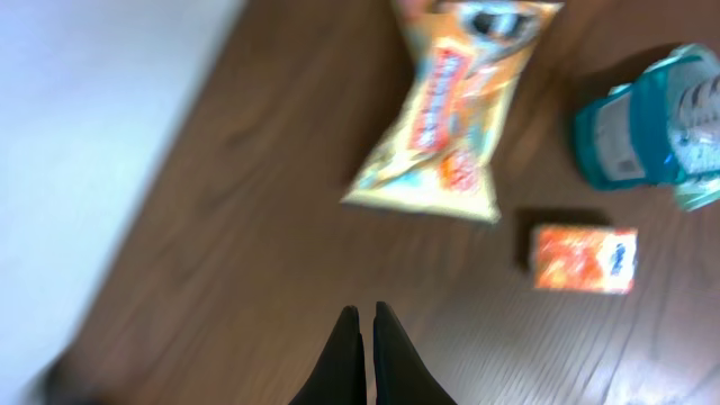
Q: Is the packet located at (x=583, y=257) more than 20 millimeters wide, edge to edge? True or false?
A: True.
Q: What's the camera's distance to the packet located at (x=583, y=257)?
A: The packet located at (x=583, y=257) has a depth from the camera of 30.4 centimeters.
